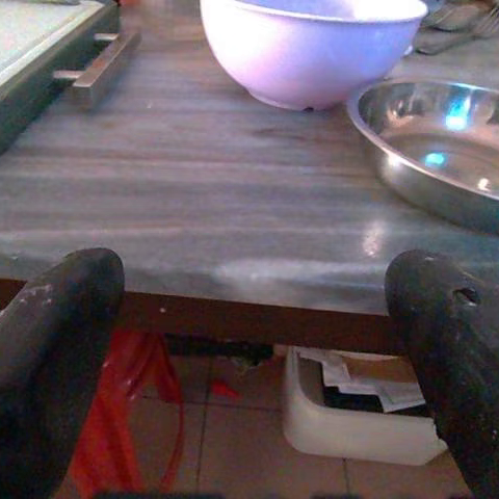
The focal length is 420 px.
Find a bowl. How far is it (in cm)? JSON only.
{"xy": [300, 54], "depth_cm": 22.7}
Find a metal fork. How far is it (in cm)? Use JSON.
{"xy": [486, 28], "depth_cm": 47.9}
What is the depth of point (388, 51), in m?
0.231
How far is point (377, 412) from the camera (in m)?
0.687
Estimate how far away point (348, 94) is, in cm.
25.5
